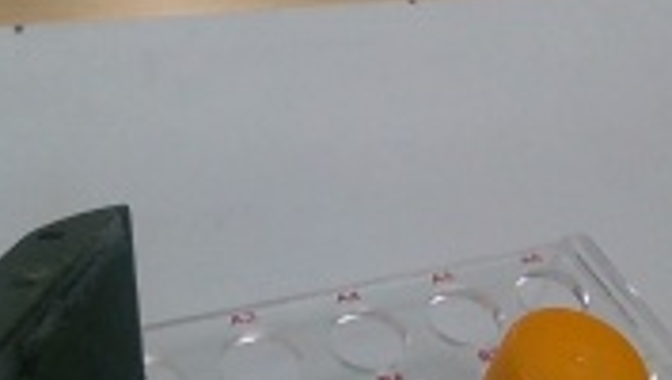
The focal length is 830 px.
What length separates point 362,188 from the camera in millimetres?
327

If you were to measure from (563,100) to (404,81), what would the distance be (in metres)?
0.08

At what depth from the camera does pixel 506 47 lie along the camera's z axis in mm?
427

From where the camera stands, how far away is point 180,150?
331 millimetres

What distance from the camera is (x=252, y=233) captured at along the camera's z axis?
0.30 m

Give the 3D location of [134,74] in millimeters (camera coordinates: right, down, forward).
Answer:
(-87, -50, 367)

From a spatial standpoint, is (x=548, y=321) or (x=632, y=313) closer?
(x=548, y=321)

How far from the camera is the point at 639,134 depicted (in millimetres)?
381

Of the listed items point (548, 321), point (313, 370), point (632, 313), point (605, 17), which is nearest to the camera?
point (548, 321)

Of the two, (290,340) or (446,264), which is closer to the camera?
(290,340)

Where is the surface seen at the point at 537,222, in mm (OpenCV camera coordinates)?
(80, 13, 324)

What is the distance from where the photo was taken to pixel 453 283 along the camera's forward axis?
193 millimetres

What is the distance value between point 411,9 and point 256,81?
11.5 centimetres

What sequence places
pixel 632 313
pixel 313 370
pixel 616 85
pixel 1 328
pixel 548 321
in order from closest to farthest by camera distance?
pixel 1 328 < pixel 548 321 < pixel 313 370 < pixel 632 313 < pixel 616 85

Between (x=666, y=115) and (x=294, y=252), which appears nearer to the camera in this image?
(x=294, y=252)

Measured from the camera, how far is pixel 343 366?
17.0 cm

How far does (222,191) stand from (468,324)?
15.1cm

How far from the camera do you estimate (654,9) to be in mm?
488

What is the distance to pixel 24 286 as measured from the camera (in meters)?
0.08

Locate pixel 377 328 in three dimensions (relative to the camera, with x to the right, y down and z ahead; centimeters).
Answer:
(0.9, 3.0, 17.9)

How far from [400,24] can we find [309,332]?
0.927 feet

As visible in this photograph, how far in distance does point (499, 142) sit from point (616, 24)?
0.494 feet
